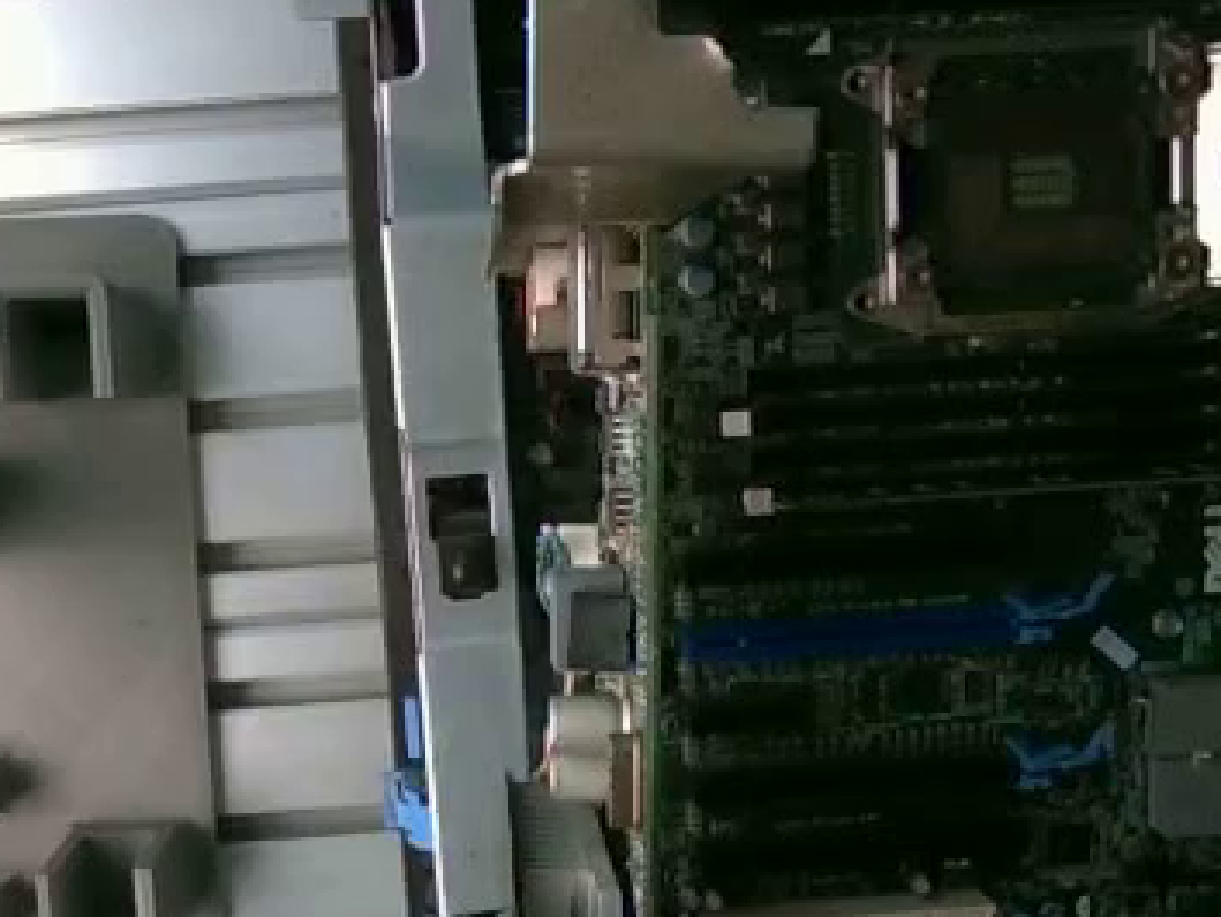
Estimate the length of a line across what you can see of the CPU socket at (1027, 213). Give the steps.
True size ≈ 7.5 cm
Edges: (1024, 37), (1029, 331)
Size in the image = √((1029 − 1024)² + (331 − 37)²) = 294 px
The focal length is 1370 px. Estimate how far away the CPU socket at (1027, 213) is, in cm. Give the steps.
Depth = focal length × true size ÷ size in the image = 1370 × 7.5 ÷ 294 = 34.9 cm
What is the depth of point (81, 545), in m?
0.377
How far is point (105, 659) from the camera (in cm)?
38.2
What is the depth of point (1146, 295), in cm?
35.8
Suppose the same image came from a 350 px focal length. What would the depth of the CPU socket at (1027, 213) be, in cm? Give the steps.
Depth = focal length × true size ÷ size in the image = 350 × 7.5 ÷ 294 = 8.9 cm
